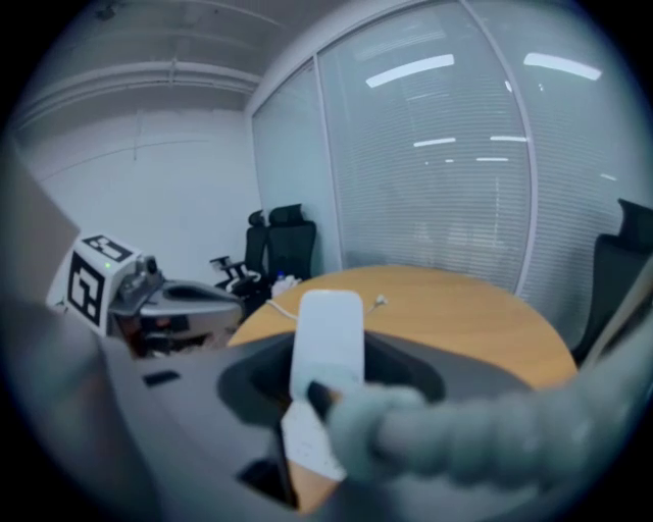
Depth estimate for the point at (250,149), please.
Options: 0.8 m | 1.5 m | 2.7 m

1.5 m

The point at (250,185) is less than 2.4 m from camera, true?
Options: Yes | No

Yes

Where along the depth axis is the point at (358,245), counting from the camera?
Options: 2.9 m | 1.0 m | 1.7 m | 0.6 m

1.0 m

